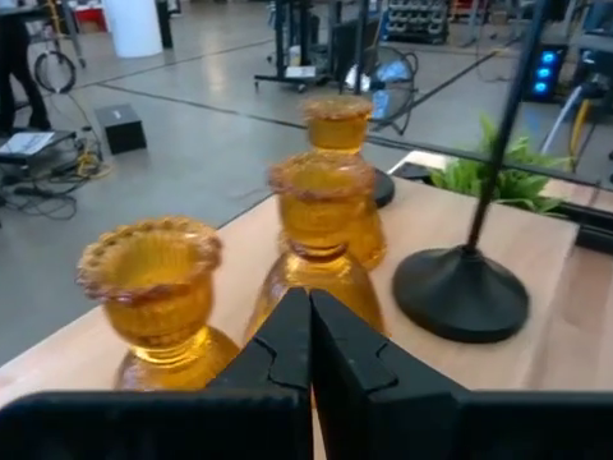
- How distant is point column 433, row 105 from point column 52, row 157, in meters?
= 2.95
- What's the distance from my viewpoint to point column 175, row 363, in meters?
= 0.13
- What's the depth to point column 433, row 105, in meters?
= 3.51
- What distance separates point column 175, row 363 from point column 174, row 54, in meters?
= 5.74
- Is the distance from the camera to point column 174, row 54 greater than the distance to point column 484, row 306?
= yes
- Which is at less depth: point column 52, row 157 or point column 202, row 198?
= point column 202, row 198
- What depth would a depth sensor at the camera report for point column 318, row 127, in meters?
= 0.22
